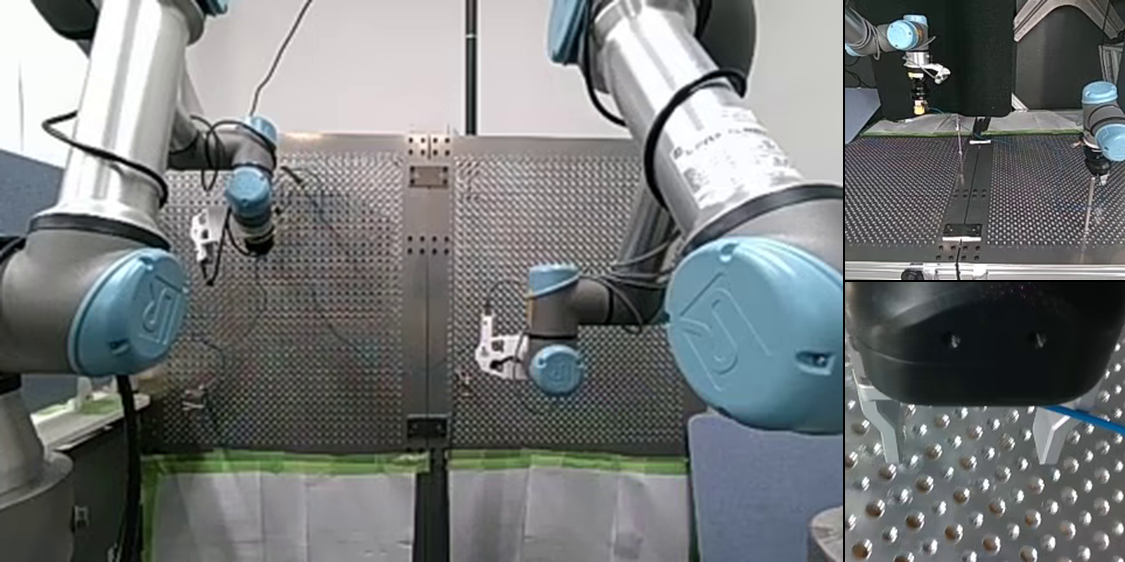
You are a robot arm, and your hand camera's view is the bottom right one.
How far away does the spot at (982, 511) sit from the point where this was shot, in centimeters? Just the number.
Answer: 20.0
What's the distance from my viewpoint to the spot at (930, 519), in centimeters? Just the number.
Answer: 18.8
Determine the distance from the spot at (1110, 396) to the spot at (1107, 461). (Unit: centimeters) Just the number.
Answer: 5.1
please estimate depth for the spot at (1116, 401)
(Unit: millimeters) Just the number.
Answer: 272
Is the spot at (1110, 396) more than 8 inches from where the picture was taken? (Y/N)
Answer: Y.
